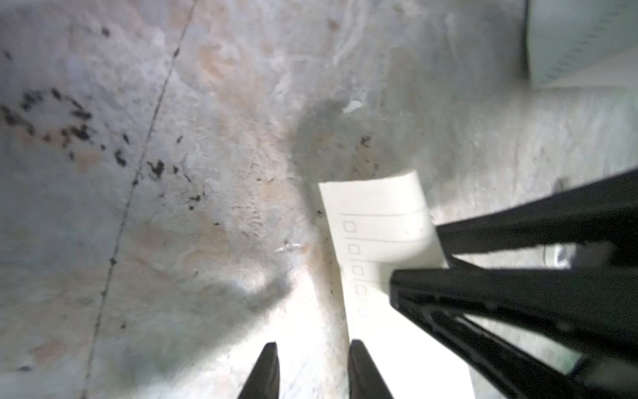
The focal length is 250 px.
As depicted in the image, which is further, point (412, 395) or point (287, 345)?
point (412, 395)

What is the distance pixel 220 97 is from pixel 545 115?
24.8 cm

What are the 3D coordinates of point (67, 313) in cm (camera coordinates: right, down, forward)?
(-8.3, 3.5, 8.1)

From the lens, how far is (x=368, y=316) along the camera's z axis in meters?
0.120

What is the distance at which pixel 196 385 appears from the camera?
101 mm

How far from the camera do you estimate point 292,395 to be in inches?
4.84

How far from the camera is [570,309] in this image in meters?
0.066

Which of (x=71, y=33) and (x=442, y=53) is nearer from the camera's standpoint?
(x=71, y=33)

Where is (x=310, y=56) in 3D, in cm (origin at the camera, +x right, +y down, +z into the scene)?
(-0.4, -5.8, 11.1)

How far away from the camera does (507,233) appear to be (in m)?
0.094

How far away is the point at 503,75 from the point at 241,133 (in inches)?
7.20

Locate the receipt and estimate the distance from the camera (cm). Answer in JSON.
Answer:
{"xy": [379, 225], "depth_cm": 10.0}

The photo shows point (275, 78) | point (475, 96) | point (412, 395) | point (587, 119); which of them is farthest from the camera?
point (587, 119)

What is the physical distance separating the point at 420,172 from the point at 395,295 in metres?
0.075

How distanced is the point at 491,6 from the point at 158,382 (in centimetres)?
25.7

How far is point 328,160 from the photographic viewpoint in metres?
0.120

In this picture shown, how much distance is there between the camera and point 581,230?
0.278 ft

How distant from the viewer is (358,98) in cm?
12.5
